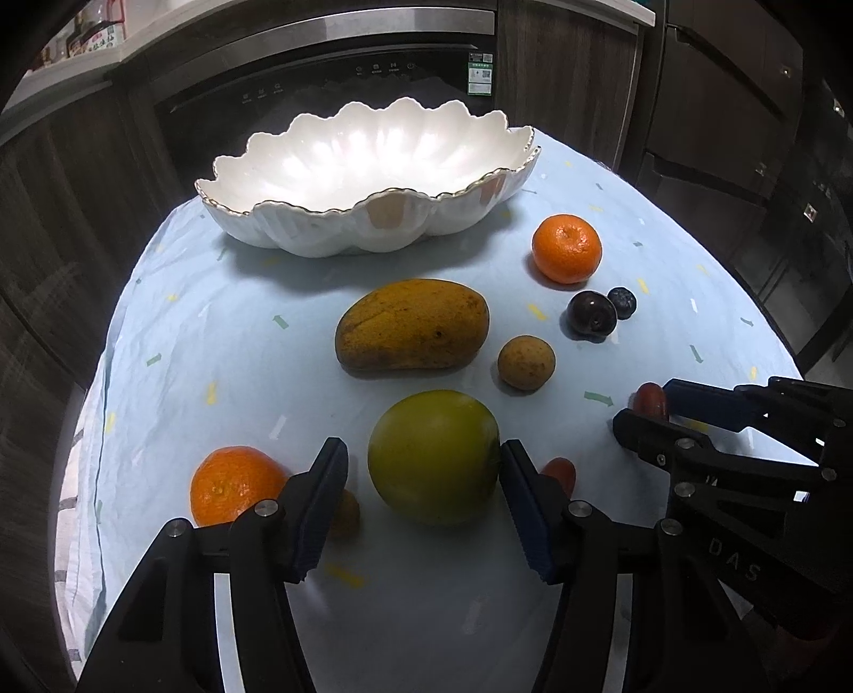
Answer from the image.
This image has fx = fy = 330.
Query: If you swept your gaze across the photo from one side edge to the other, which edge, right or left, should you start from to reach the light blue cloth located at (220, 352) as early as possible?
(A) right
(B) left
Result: (B) left
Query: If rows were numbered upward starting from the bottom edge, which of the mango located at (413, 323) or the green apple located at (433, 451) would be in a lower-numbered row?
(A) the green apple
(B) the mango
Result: (A) the green apple
